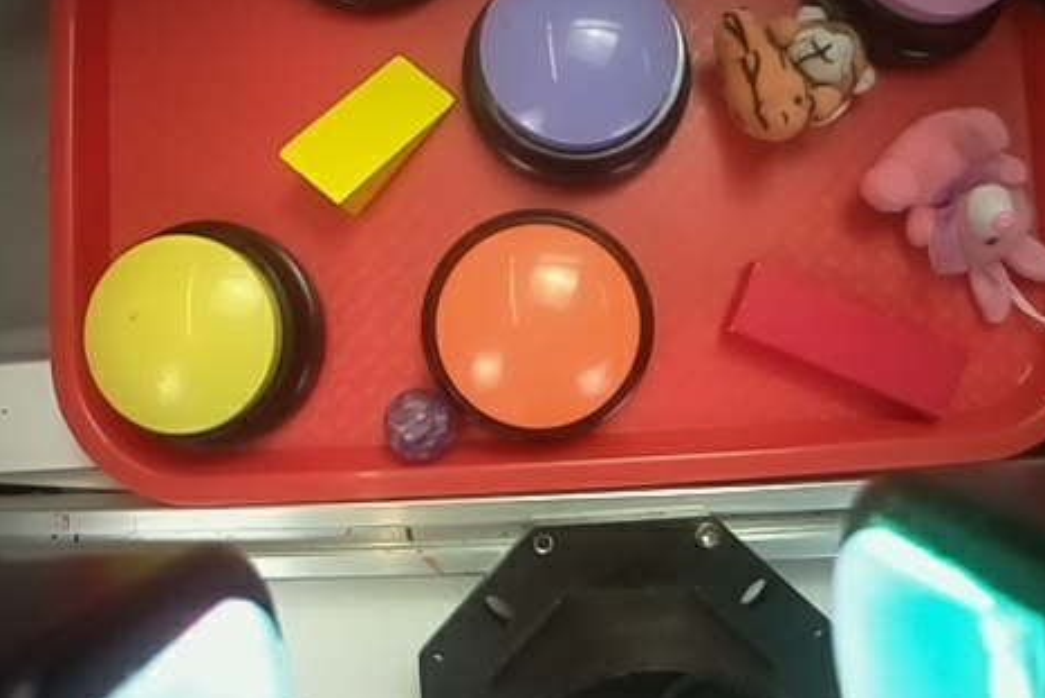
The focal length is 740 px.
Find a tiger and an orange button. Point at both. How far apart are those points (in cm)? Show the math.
Tiger: pixel (788, 72), depth ≈ 26.7 cm
Orange button: pixel (539, 322), depth ≈ 25.7 cm
Difference in the image plane ≈ 12.8 cm
Depth difference = 26.7 - 25.7 = 1.0 cm
Distance = √(difference in the image plane² + depth difference²) = √(12.8² + 1.0²) = 12.8 cm
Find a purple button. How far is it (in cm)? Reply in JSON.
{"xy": [577, 57], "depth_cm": 25.9}
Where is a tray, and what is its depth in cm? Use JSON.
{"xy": [178, 140], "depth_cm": 29.0}
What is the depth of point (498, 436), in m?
0.283
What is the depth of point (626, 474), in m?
0.279
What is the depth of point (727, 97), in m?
0.278
